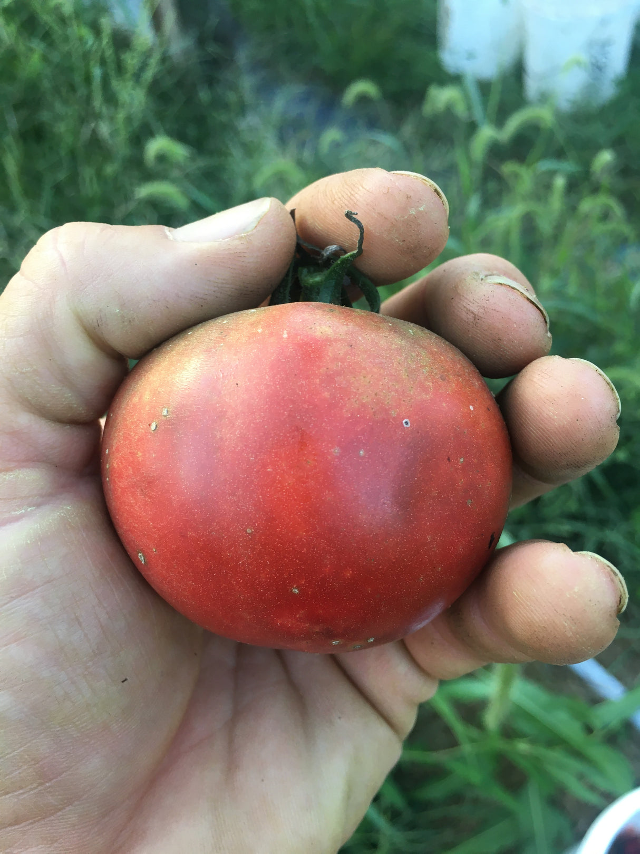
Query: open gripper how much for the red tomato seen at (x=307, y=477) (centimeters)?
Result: Looks like 6.5 cm.
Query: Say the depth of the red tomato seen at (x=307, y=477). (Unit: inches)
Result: Its depth is about 6.5 in.
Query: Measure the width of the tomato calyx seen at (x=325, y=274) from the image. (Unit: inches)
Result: About 0.7 in, judging by the image.
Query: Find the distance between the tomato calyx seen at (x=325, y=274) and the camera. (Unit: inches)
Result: Around 7.3 in.
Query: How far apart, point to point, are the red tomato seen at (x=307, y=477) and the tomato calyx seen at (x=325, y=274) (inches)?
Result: Roughly 1.6 in.
